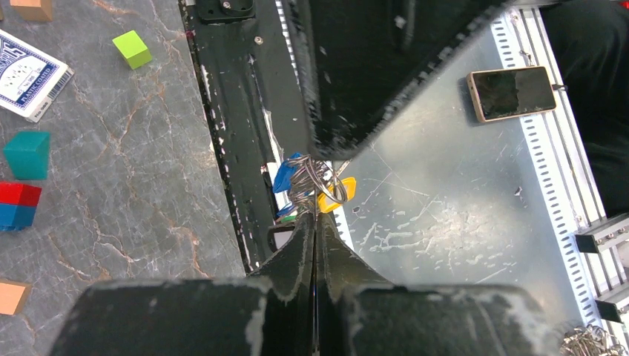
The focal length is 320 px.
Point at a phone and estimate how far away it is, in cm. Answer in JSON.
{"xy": [512, 92], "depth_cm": 50.0}
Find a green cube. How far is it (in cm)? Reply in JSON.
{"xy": [130, 44], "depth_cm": 33.6}
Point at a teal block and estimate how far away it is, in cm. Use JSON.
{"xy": [27, 148], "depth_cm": 30.3}
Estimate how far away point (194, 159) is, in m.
0.362
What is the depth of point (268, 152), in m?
0.387
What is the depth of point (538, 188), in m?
0.503
